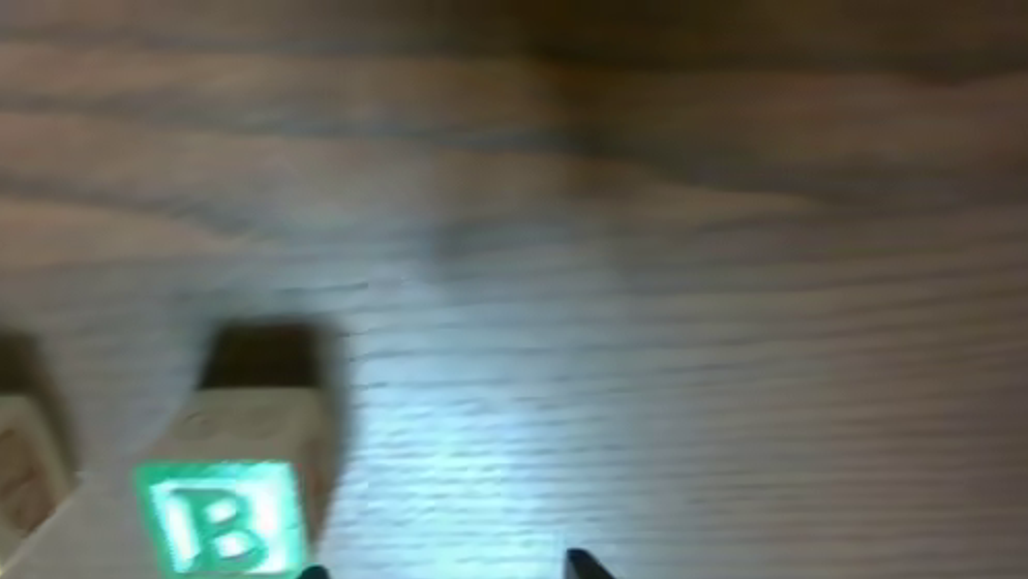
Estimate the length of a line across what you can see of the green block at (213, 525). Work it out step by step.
Actual size ≈ 3.0 cm
Edges: (147, 525), (305, 525)
Size in pixels = 305 - 147 = 158 px
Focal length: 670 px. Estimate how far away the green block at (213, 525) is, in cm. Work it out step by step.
Distance from the camera = focal length * actual size / size in pixels = 670 * 3.0 / 158 = 12.7 cm
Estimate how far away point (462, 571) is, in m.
0.165
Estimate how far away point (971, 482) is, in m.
0.143
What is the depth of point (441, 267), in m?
0.134
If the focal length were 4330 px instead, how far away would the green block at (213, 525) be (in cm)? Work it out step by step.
Distance from the camera = focal length * actual size / size in pixels = 4330 * 3.0 / 158 = 82.2 cm
